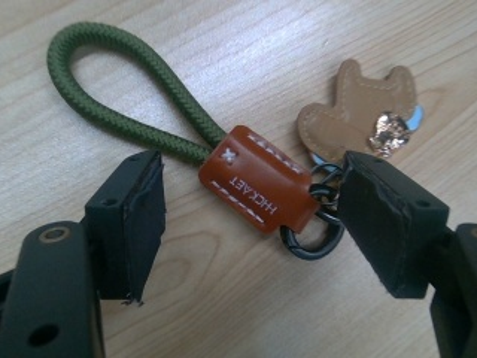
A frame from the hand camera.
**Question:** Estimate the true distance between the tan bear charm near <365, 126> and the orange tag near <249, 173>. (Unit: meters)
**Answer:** 0.05 m

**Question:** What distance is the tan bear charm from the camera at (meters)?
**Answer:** 0.13 m

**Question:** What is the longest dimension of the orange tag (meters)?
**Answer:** 0.04 m

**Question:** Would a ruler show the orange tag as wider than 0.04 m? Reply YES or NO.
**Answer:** NO

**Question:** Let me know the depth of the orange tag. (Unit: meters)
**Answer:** 0.11 m

